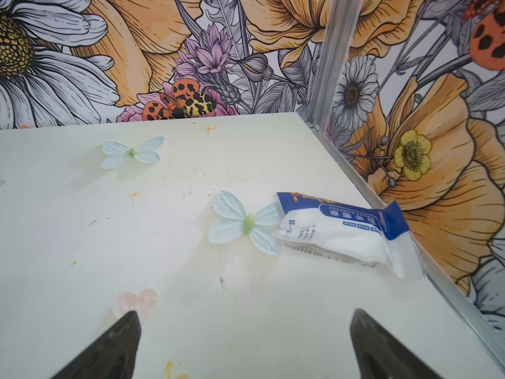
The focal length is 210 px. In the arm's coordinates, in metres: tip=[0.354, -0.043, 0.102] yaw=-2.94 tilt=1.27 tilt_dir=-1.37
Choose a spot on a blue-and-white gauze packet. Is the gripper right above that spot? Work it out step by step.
Blue-and-white gauze packet: at (347, 229)
Where the gripper would land: (244, 365)
Offset right in the picture ≈ 0.098 m
Offset up in the picture ≈ 0.095 m
Picture right, in the arm's axes = (cos(yaw), sin(yaw)) = (cos(-2.94), sin(-2.94)) = (-0.980, -0.200)
Picture up, in the arm's axes = (-sin(yaw), cos(yaw)) = (0.200, -0.980)
Move = offset right * picture right + offset up * picture up = 0.098 * (-0.980, -0.200) + 0.095 * (0.200, -0.980) = (-0.077, -0.113) m
Goal = tip + move = (0.354, -0.043) + (-0.077, -0.113) = (0.277, -0.156) m
Distance to move = sqrt((-0.077)^2 + (-0.113)^2) = 0.137 m
Lined up (within 0.02 m)? 0.137 >= 0.02, so no
